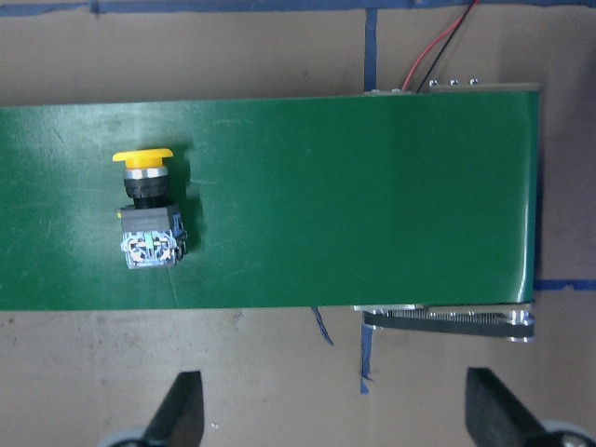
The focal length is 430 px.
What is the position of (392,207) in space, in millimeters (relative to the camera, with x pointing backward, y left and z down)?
(-314, -67, -12)

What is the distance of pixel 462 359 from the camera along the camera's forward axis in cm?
39.9

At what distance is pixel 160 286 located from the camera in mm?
323

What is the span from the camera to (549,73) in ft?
1.202

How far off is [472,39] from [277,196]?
0.217 metres

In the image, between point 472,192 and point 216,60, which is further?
point 216,60

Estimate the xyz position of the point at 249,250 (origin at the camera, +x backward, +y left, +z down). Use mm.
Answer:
(-320, 38, 20)

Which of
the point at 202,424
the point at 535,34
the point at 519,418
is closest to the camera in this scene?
the point at 519,418

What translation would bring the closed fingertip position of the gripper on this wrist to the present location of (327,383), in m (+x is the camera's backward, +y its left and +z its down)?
(-0.243, -0.014, 0.091)

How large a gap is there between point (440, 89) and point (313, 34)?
12.6 centimetres

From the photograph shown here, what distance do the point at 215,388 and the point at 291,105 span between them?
26.9 centimetres

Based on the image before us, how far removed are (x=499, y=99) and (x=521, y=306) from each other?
15.0cm

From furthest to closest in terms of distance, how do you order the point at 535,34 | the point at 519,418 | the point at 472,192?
the point at 535,34
the point at 472,192
the point at 519,418

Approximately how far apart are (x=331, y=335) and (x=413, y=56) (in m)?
0.256

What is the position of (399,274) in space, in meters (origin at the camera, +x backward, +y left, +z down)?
(-0.319, -0.074, 0.037)

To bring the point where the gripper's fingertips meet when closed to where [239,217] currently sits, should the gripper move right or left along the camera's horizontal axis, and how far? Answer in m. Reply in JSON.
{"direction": "left", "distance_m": 0.056}

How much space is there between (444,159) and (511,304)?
0.383 ft

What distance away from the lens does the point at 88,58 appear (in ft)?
1.224

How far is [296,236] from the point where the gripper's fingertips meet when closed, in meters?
0.166

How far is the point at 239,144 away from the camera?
0.311 meters

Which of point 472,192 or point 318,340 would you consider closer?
point 472,192

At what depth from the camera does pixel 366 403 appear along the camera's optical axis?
1.329 ft

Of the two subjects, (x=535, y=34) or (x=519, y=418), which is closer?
(x=519, y=418)

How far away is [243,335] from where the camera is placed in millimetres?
401

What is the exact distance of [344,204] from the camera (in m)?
0.315

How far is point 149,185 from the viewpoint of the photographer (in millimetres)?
296

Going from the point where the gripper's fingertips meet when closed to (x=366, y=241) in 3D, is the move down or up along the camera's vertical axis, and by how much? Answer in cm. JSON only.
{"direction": "up", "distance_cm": 4.4}
